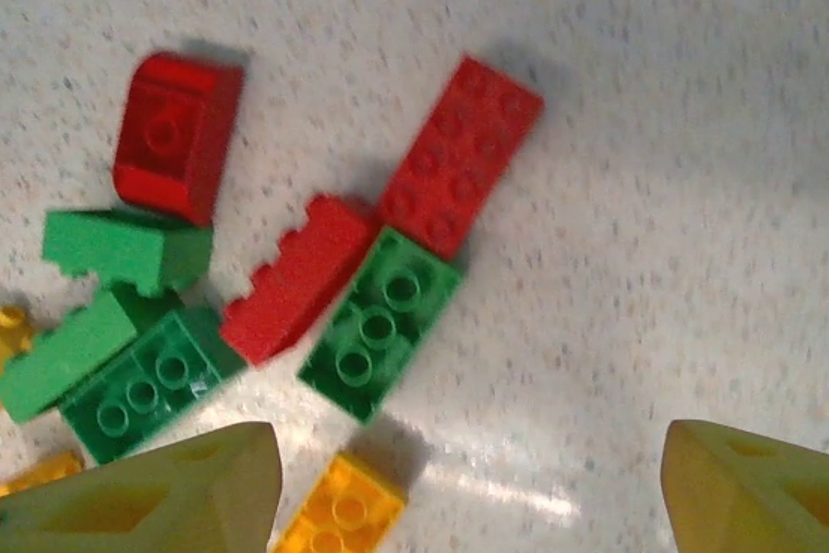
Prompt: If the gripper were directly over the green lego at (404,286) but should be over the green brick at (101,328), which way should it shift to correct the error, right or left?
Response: left

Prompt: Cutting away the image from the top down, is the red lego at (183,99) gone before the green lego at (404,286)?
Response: yes

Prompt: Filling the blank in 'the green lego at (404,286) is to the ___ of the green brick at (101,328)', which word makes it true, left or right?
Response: right

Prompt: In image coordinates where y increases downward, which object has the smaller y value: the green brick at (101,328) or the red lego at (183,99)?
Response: the red lego

